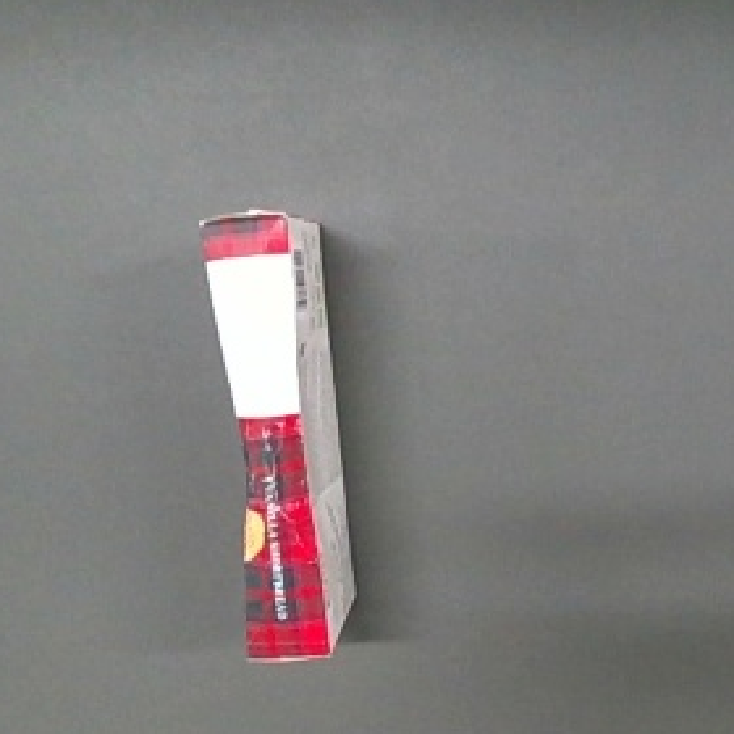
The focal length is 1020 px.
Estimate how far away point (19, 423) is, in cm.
53.6
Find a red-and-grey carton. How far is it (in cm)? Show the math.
Location: (281, 439)
Opposite edges: (257, 210), (307, 658)
Size in the image = √((307 − 257)² + (658 − 210)²) = 451 px
Real size ≈ 21.4 cm
Depth = focal length × real size ÷ size in the image = 1020 × 21.4 ÷ 451 = 48.4 cm
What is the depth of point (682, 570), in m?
0.552
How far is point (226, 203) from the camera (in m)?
0.526
